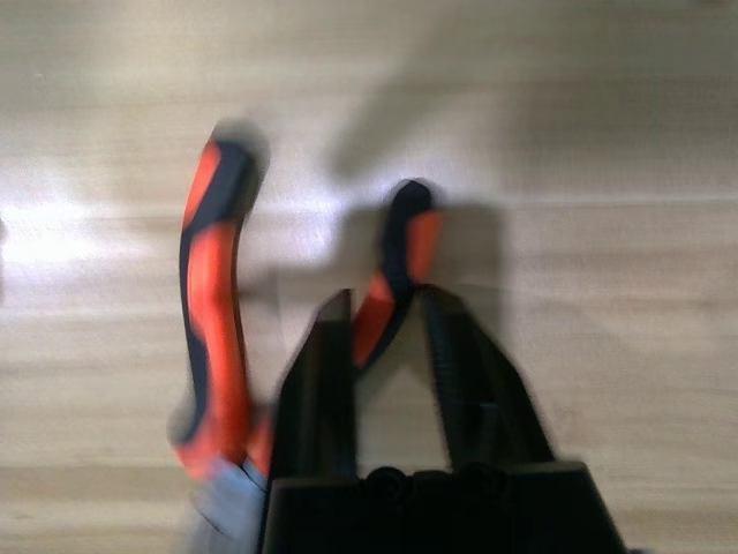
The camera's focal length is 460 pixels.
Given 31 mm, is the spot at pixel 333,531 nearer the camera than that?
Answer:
no
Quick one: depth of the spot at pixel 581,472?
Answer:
about 69 mm
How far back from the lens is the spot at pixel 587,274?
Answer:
about 149 mm
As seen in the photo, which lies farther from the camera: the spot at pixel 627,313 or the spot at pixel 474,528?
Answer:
the spot at pixel 627,313
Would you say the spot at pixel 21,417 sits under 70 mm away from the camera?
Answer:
no
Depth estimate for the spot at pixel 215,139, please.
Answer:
about 149 mm
